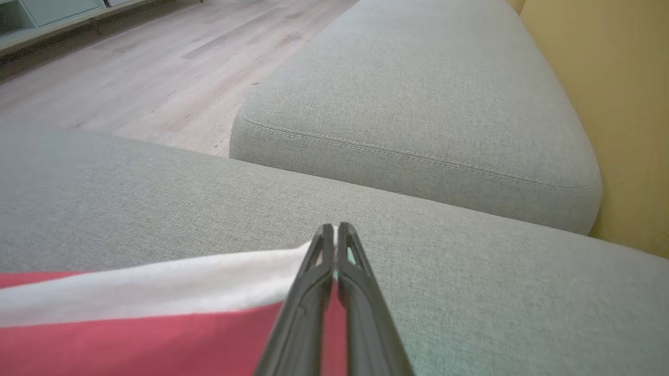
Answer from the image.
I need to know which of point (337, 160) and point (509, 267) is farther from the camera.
Point (337, 160).

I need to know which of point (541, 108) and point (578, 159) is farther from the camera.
Point (541, 108).

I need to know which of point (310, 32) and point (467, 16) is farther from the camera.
Point (310, 32).

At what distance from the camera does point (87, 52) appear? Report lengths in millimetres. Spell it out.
One thousand six hundred three millimetres.

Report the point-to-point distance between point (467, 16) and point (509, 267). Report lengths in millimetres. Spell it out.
Seven hundred eighty-three millimetres.

